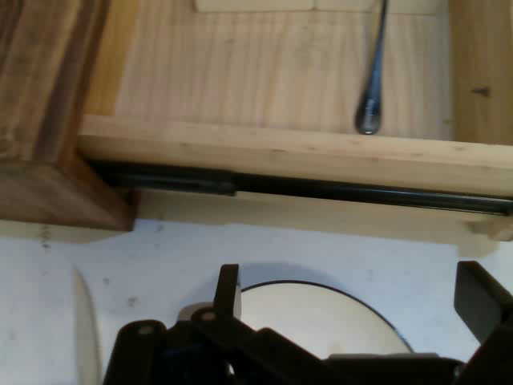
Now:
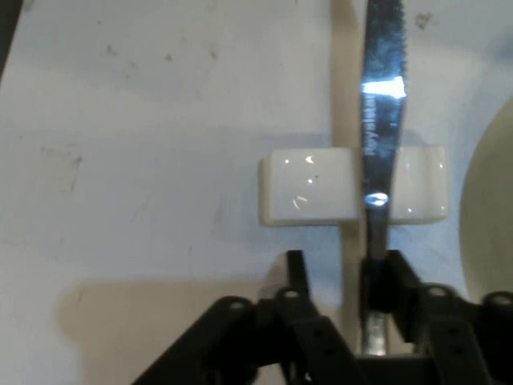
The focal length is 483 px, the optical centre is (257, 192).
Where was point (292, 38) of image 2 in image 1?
[57, 322]
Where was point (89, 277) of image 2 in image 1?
out of view
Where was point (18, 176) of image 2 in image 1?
out of view
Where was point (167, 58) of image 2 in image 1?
out of view
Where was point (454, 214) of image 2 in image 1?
out of view
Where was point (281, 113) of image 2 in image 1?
[49, 371]
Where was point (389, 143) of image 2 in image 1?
out of view
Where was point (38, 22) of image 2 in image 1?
out of view
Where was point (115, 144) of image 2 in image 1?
out of view
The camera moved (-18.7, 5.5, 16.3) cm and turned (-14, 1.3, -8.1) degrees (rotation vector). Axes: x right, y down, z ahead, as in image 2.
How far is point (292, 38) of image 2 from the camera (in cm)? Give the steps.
Same point in image 1: (57, 322)
Lens distortion: small
Without the rotation = (57, 322) rotated by (14, -1.3, 8.1) degrees = (42, 173)
Shift in x = 42 - 292 = -250 px
Pixels from centre = 42 - 257 = -215 px
Depth = (focal length * move right - pixels from centre * move ahead) / shift = (483 * (-18.7) - (-215) * 16.3) / (-250) = (-9032.1 - (-3504.5)) / (-250) = -5527.6 / (-250) = 22.1 cm
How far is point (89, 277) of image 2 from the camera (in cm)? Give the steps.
Same point in image 1: out of view, so can't triangulate
Depth ~ 21.3 cm
